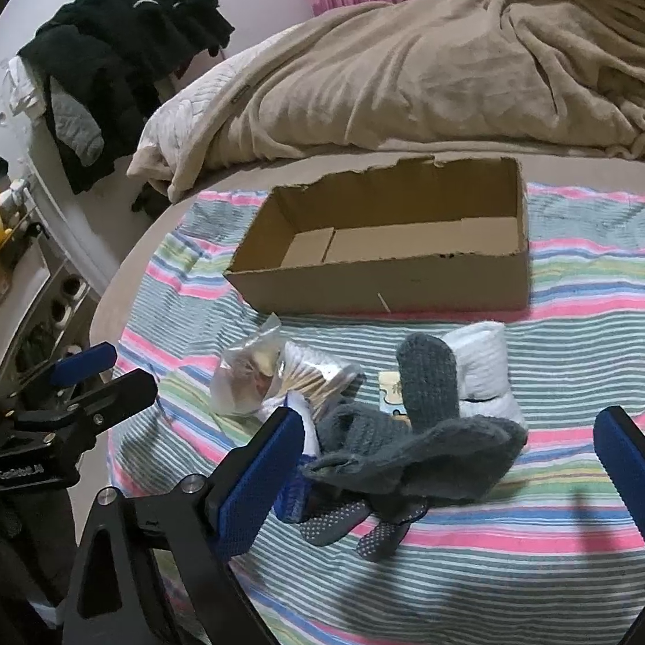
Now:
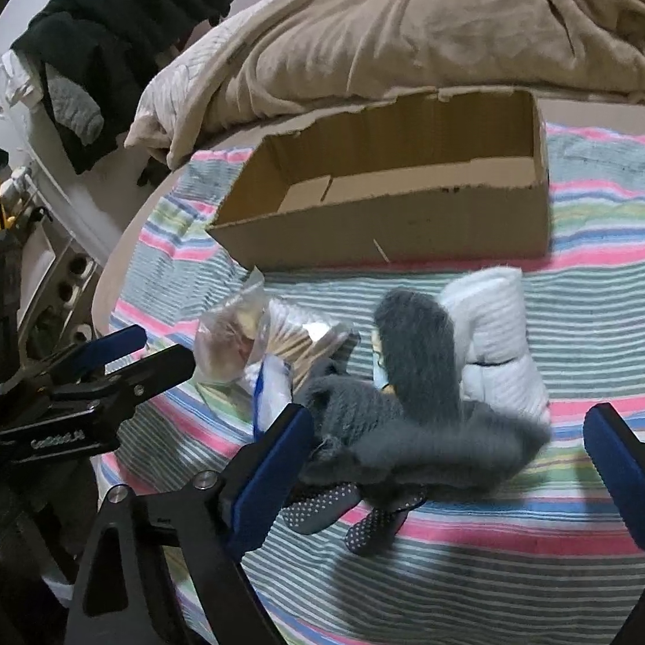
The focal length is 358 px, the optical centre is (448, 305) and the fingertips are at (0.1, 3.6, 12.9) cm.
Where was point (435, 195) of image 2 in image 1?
[433, 260]
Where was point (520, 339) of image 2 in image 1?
[503, 380]
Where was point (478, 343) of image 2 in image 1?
[469, 384]
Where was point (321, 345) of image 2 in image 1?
[333, 383]
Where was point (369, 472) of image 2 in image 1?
[381, 481]
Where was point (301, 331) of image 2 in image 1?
[315, 371]
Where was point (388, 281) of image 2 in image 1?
[390, 329]
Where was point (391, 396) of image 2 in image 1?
[402, 419]
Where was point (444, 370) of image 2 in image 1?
[449, 394]
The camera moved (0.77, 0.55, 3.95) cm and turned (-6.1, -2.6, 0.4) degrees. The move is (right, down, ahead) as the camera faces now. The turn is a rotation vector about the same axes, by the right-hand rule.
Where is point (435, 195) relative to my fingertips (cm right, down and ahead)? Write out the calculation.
Match in image 1: (433, 260)
Lens distortion: too large to triangulate
Depth by eye ≈ 18.5 cm
Right of the camera ≈ -0.7 cm
Down from the camera ≈ -5.9 cm
Offset = (right, down, depth) − fingertips = (-0.7, -5.9, 18.5) − (0.1, 3.6, 12.9) = (-0.8, -9.5, 5.6) cm
If I closed now, would that point be between the fingertips? no
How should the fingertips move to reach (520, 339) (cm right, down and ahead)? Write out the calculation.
Match in image 1: (503, 380)
Lens distortion: small
Without the rotation = (503, 380) rotated by (6.1, 2.6, -0.4) degrees = (519, 341)
Parallax in y = 341 − 339 = 2 px, too small to triangulate
Depth by eye ≈ 16.8 cm
Right of the camera = (x − centre x) × depth ÷ focal length = (520 − 448) × 16.8 ÷ 358 = 3.4 cm
Down from the camera = (y − centre y) × depth ÷ focal length = (339 − 305) × 16.8 ÷ 358 = 1.6 cm
Offset = (right, down, depth) − fingertips = (3.4, 1.6, 16.8) − (0.1, 3.6, 12.9) = (3.3, -2.0, 3.9) cm
If I closed now, would that point be between the fingertips? no
